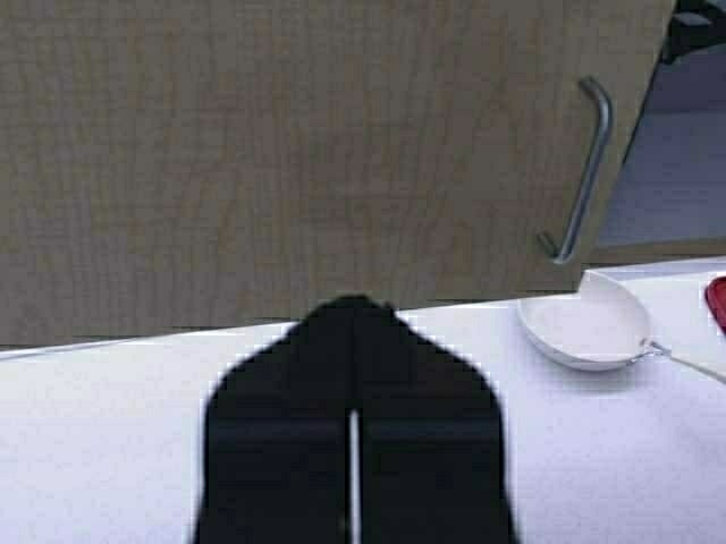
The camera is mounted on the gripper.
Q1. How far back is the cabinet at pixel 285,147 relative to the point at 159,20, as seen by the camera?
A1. 52 mm

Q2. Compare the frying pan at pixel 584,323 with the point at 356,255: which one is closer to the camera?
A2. the point at 356,255

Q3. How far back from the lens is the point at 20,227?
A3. 340 mm

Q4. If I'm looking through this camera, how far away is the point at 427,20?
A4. 302 mm

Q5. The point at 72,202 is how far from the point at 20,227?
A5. 28 mm

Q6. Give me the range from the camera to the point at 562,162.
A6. 368 mm

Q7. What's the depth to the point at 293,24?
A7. 292 mm

